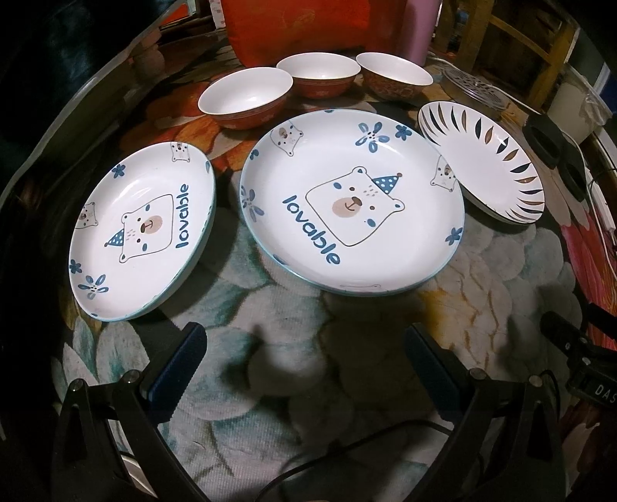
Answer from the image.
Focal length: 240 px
| farther of point (x=388, y=269) and point (x=220, y=68) | Point (x=220, y=68). |
| point (x=225, y=347) / point (x=492, y=136) distance | 42.1 centimetres. |
| point (x=225, y=347) vs point (x=145, y=175) closest | Point (x=225, y=347). |
| Distance (point (x=145, y=175), point (x=467, y=161)) | 38.1 centimetres. |
| point (x=467, y=161) observed depth | 23.0 centimetres. |
| depth at point (x=492, y=136) | 23.6 centimetres. |
| point (x=243, y=355) range from camera | 16.0 centimetres. |
| 3D distance between point (x=388, y=269) and point (x=220, y=68) | 47.7 centimetres. |
